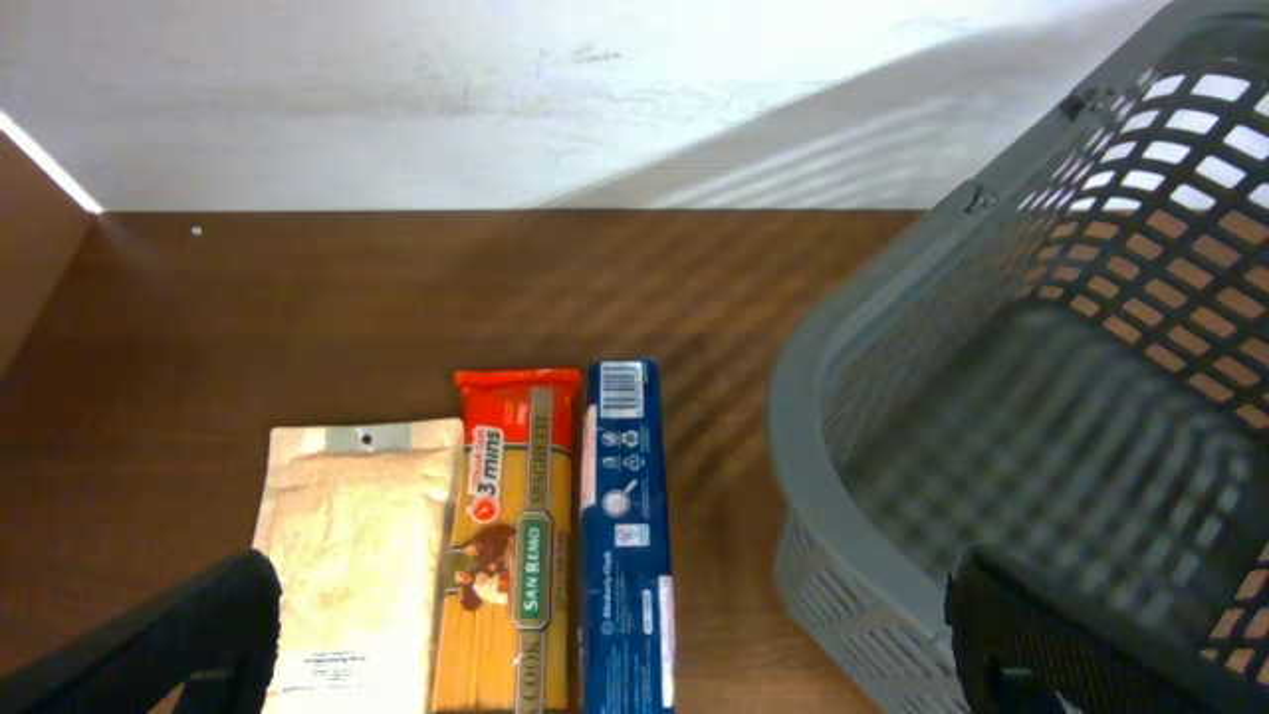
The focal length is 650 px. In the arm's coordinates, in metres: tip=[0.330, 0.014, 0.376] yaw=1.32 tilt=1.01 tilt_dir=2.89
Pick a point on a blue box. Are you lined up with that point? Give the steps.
Blue box: at (623, 526)
Where the gripper would land, going straight down: below the picture
Error right in the picture ≈ -0.010 m
Error up in the picture ≈ 0.106 m
Picture right, in the arm's axes = (cos(yaw), sin(yaw)) = (cos(1.32), sin(1.32)) = (0.248, 0.969)
Picture up, in the arm's axes = (-sin(yaw), cos(yaw)) = (-0.969, 0.248)
Move = error right × picture right + error up × picture up = -0.010 × (0.248, 0.969) + 0.106 × (-0.969, 0.248) = (-0.105, 0.017) m
Target = tip + move = (0.330, 0.014) + (-0.105, 0.017) = (0.225, 0.031) m
Distance to move = √((-0.105)² + 0.017²) = 0.106 m
Lined up (within 0.02 m)? 0.106 ≥ 0.02, so no
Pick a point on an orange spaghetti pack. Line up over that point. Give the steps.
Orange spaghetti pack: at (520, 536)
Where the gripper would land, going straight down: below the picture
Error right in the picture ≈ -0.084 m
Error up in the picture ≈ 0.111 m
Picture right, in the arm's axes = (cos(yaw), sin(yaw)) = (cos(1.32), sin(1.32)) = (0.248, 0.969)
Picture up, in the arm's axes = (-sin(yaw), cos(yaw)) = (-0.969, 0.248)
Move = error right × picture right + error up × picture up = -0.084 × (0.248, 0.969) + 0.111 × (-0.969, 0.248) = (-0.128, -0.054) m
Target = tip + move = (0.330, 0.014) + (-0.128, -0.054) = (0.202, -0.040) m
Distance to move = √((-0.128)² + (-0.054)²) = 0.139 m
Lined up before moving (within 0.02 m)? 0.139 ≥ 0.02, so no
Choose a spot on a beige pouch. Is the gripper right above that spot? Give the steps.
Beige pouch: at (357, 556)
Where the gripper would land, going straight down: below the picture
Error right in the picture ≈ -0.203 m
Error up in the picture ≈ 0.098 m
Picture right, in the arm's axes = (cos(yaw), sin(yaw)) = (cos(1.32), sin(1.32)) = (0.248, 0.969)
Picture up, in the arm's axes = (-sin(yaw), cos(yaw)) = (-0.969, 0.248)
Move = error right × picture right + error up × picture up = -0.203 × (0.248, 0.969) + 0.098 × (-0.969, 0.248) = (-0.145, -0.172) m
Target = tip + move = (0.330, 0.014) + (-0.145, -0.172) = (0.185, -0.158) m
Distance to move = √((-0.145)² + (-0.172)²) = 0.225 m
Lined up (within 0.02 m)? 0.225 ≥ 0.02, so no
